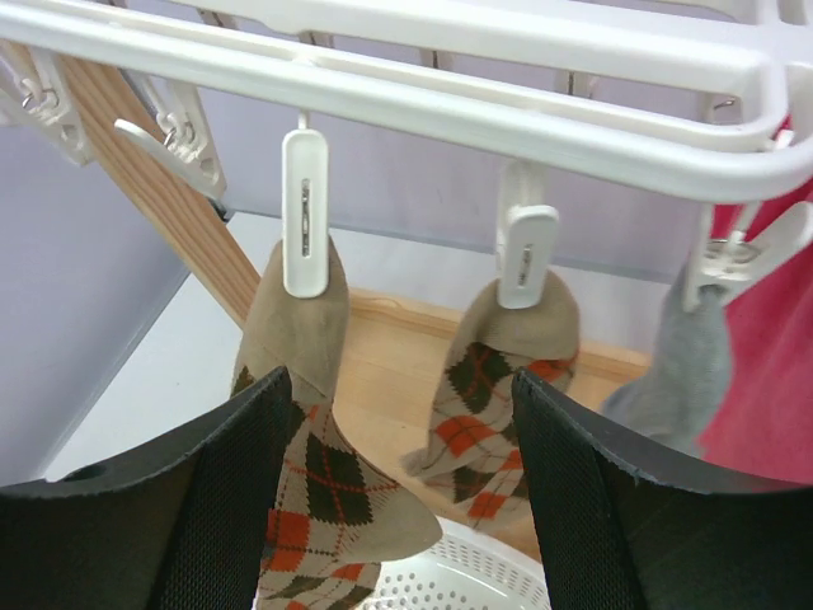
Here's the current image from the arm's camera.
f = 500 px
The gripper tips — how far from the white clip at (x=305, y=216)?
0.064 m
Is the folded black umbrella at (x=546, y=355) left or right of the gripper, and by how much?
not in view
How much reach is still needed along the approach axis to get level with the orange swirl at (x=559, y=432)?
can't see any orange swirl
